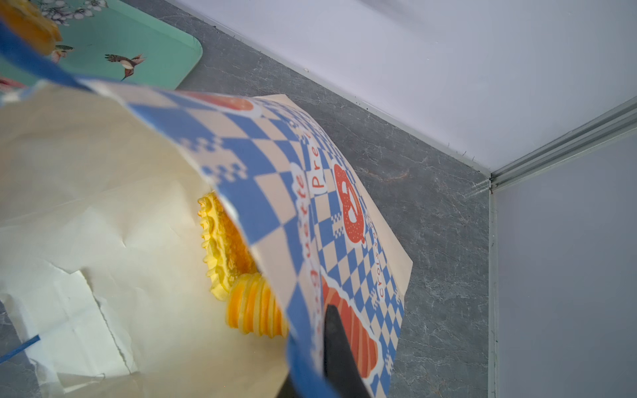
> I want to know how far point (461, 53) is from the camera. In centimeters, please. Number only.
41.9
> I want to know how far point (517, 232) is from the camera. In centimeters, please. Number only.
50.4
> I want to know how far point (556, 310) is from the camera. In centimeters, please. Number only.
38.9
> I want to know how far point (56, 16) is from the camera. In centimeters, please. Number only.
41.0
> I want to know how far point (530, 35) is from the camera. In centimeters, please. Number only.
36.6
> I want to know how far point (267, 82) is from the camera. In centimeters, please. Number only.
48.6
